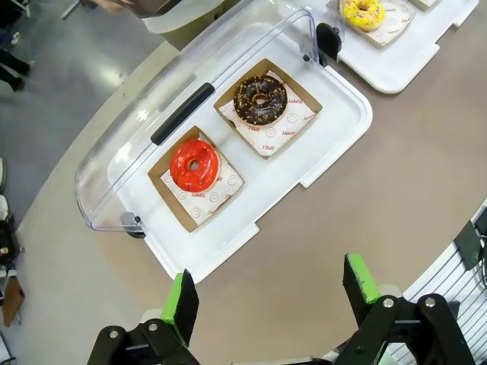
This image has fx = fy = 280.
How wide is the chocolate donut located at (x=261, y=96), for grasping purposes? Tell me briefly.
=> The chocolate donut located at (x=261, y=96) is roughly 90 mm across.
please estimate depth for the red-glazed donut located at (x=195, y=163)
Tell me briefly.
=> The distance from the camera to the red-glazed donut located at (x=195, y=163) is 477 mm.
